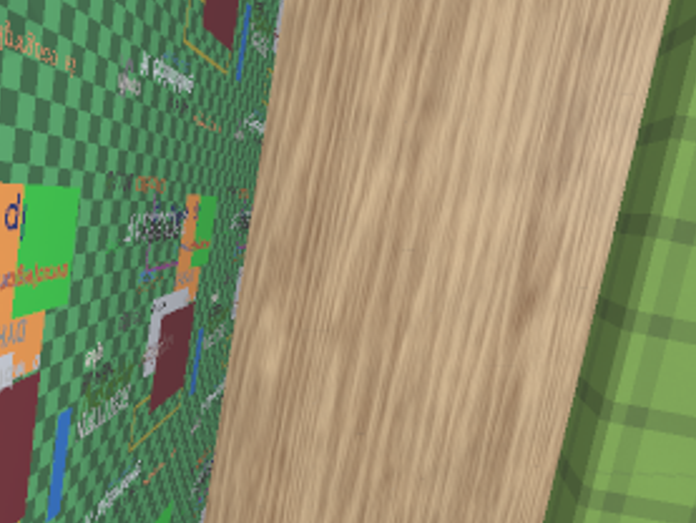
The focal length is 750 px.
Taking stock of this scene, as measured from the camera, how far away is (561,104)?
0.842 meters

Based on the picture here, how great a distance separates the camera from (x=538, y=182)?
2.785 ft

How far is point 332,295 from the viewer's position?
0.875 metres

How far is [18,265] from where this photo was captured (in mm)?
360

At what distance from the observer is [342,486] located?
0.890 metres

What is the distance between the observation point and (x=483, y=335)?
86.5 centimetres

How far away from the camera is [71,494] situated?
46.4 cm

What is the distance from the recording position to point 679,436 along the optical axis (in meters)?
0.168
